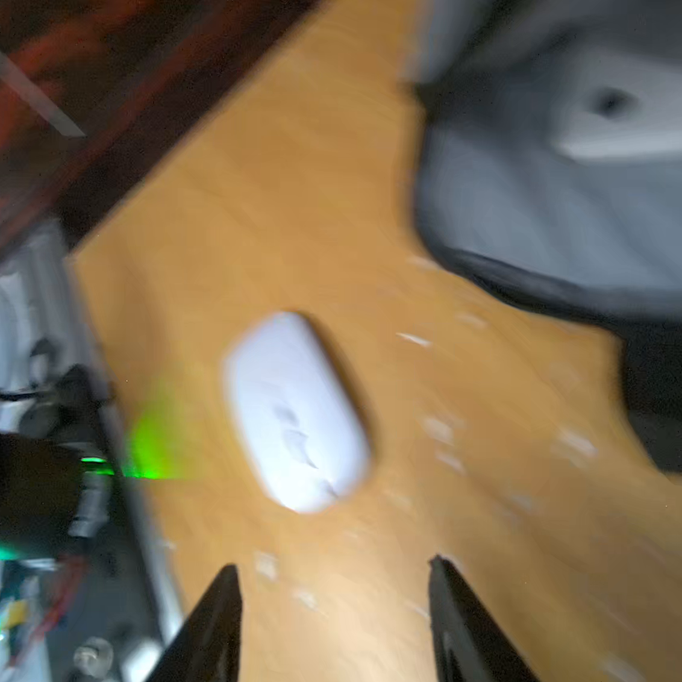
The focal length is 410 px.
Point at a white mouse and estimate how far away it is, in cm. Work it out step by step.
Pixel: (292, 412)
Endpoints: (241, 441), (343, 388)
Apparent size = √((343 − 241)² + (441 − 388)²) = 115 px
Real size ≈ 6.4 cm
Depth = focal length × real size ÷ apparent size = 410 × 6.4 ÷ 115 = 22.8 cm
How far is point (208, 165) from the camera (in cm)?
37.8
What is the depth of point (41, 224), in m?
0.451
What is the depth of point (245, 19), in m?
0.429
